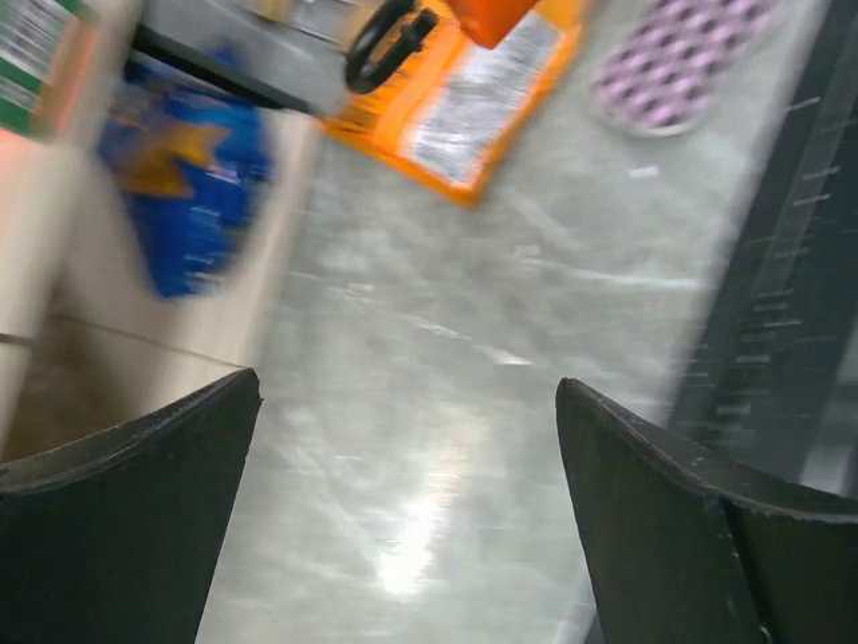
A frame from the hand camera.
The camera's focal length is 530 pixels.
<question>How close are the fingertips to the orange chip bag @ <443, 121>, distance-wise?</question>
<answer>~0.320 metres</answer>
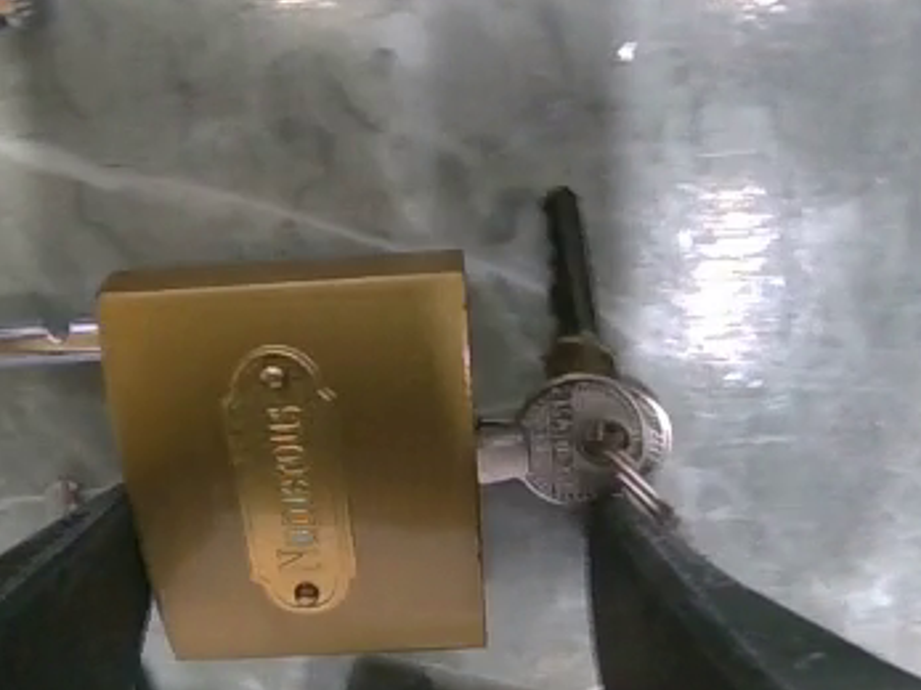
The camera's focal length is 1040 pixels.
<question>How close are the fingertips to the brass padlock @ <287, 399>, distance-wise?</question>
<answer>~0.029 metres</answer>
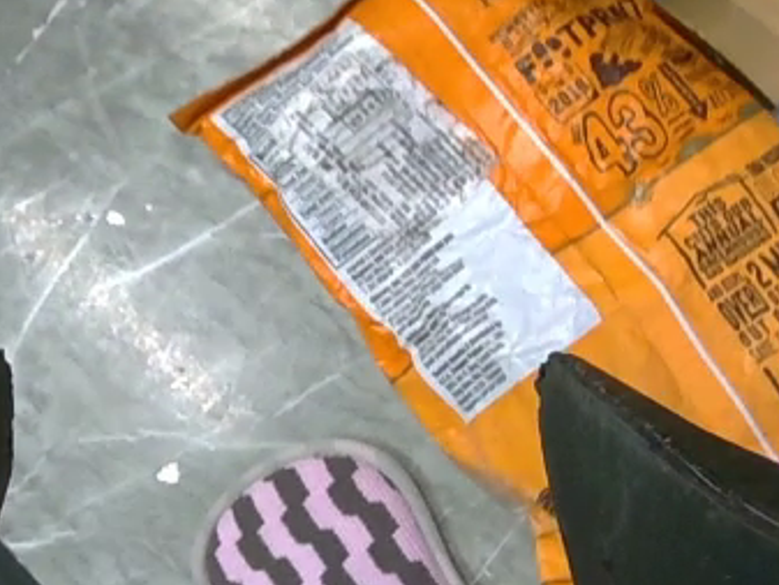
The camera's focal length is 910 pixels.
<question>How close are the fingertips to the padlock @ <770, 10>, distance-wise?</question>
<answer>~0.255 metres</answer>
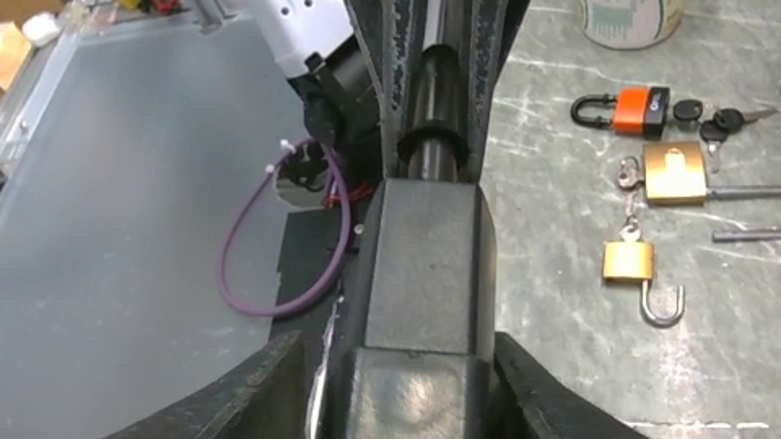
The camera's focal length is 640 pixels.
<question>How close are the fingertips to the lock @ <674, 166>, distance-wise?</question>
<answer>~0.447 metres</answer>
